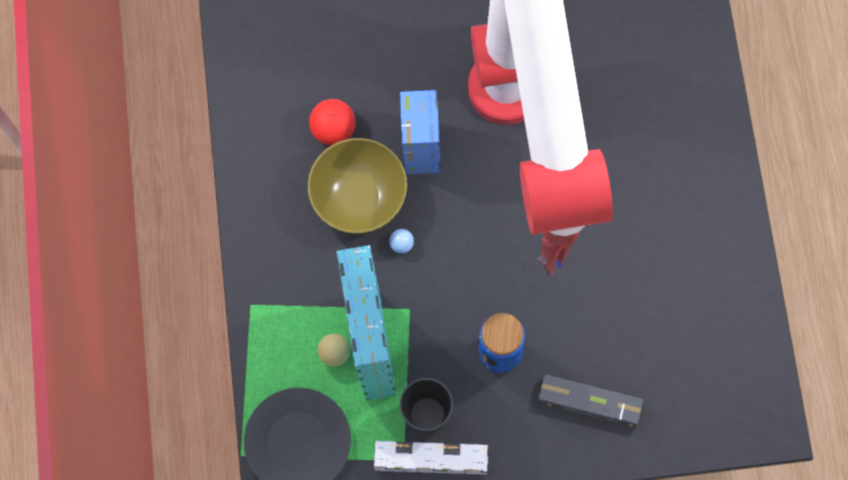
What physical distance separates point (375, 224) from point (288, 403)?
0.35 metres

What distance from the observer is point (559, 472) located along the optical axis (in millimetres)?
2877

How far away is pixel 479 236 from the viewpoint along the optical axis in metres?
3.00

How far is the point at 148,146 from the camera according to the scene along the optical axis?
380.2 cm

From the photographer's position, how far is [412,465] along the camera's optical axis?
2.84 metres

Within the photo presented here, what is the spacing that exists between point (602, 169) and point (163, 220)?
1.62 meters

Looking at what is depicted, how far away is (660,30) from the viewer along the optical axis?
309.8cm

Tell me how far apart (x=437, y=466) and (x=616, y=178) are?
24.36 inches

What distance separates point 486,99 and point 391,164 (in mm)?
212

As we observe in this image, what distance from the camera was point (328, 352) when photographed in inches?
113.65

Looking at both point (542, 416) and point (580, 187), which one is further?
point (542, 416)

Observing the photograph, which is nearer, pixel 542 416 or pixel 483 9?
pixel 542 416

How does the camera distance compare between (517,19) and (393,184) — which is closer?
(517,19)

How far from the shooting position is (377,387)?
2.83 m

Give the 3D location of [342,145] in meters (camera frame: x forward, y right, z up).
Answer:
(2.987, -0.145, 0.169)

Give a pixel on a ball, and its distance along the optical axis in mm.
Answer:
(401,241), 2954 mm

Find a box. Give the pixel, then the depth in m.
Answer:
(366, 322), 2.652 m

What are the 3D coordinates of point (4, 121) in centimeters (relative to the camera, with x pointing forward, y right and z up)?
(349.8, -87.7, 24.8)

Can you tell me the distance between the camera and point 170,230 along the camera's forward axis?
3746 mm
